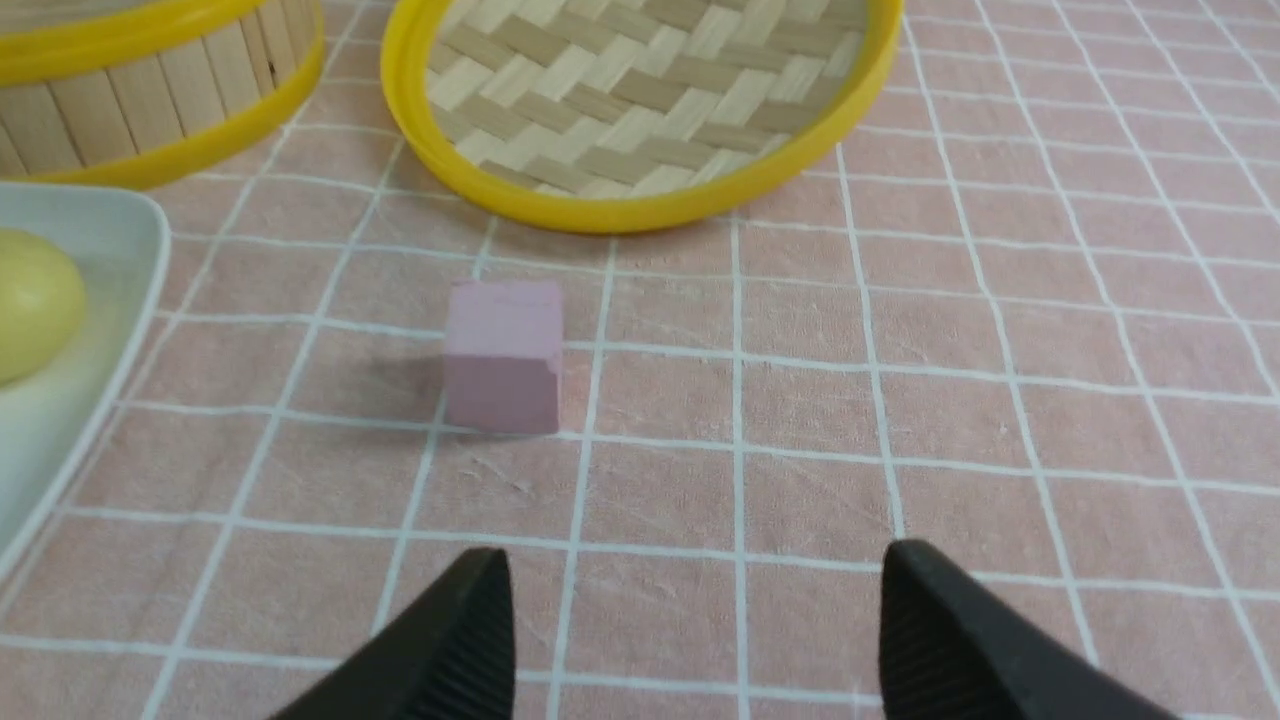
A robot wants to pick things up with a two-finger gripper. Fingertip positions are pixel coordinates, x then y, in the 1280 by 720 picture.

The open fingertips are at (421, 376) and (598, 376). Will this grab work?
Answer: Yes

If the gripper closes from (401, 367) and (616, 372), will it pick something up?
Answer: Yes

